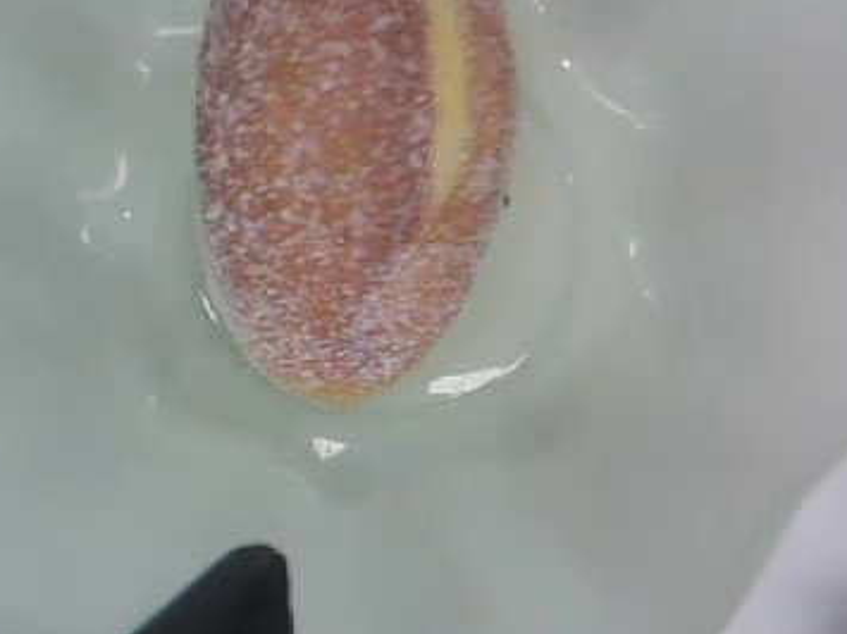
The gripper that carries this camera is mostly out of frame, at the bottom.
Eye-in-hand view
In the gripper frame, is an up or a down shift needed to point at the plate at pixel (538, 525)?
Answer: Down.
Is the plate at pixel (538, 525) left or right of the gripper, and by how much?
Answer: 11 mm left.
